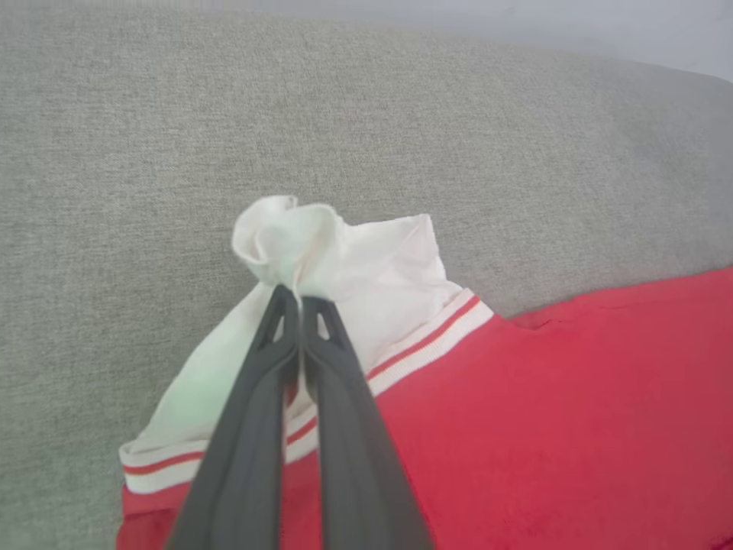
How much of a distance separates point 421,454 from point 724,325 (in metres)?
0.255

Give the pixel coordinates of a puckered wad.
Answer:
(290,236)

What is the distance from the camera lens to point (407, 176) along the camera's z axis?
0.213m

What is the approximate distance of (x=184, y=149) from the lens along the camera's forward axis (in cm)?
17.1

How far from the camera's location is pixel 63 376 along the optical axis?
0.425 feet

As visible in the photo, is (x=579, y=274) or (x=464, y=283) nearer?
(x=464, y=283)

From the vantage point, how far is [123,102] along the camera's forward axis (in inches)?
6.57

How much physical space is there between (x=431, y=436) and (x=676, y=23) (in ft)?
2.163

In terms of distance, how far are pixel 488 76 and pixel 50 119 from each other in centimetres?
27.1

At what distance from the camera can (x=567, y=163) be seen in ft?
0.883

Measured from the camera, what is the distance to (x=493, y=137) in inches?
9.85

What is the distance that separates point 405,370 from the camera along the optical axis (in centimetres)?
17.6

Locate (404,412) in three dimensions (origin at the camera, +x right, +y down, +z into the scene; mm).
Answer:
(16, 61, 172)

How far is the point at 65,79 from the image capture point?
0.160 m

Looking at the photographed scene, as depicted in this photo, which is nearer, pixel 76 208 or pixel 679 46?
pixel 76 208

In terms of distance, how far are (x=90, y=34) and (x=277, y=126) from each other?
0.362 feet

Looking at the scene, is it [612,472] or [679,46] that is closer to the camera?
[612,472]

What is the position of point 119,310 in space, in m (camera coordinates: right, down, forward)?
(-0.101, 0.015, 0.142)
